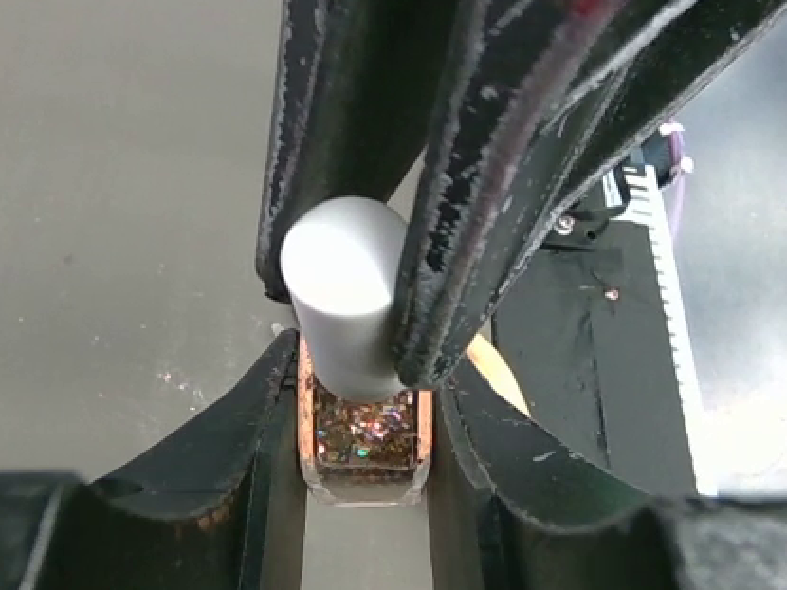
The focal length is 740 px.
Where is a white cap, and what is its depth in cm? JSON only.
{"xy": [342, 251], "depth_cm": 8.5}
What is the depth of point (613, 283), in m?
0.46
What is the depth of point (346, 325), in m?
0.09
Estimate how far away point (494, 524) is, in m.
0.06
